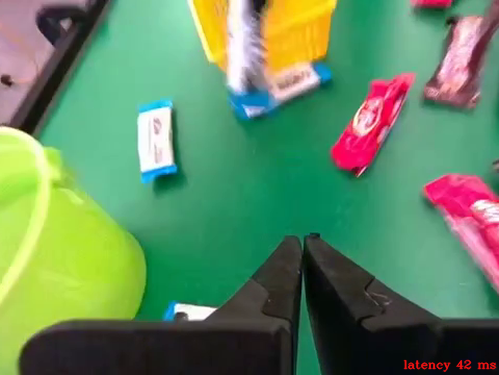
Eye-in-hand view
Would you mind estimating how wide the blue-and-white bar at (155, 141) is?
3.4 centimeters
